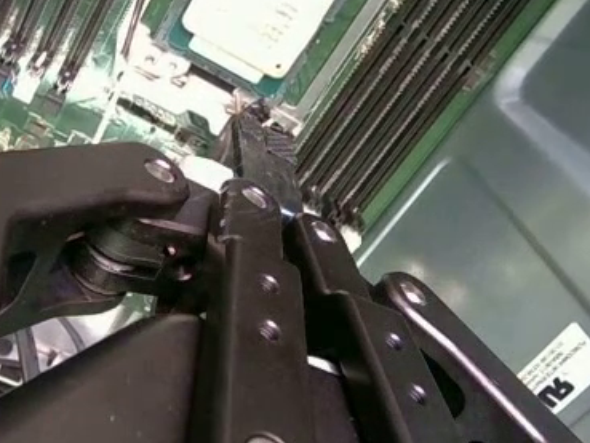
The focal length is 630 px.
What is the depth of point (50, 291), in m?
0.11
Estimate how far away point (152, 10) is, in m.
0.22
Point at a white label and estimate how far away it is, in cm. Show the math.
Position in the image: (570, 365)
Edges: (546, 349), (584, 389)
Apparent span = √((584 − 546)² + (389 − 349)²) = 55 px
Real span ≈ 1.4 cm
Depth = focal length × real span / apparent span = 630 × 1.4 / 55 = 16.0 cm
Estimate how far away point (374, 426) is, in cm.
8.1
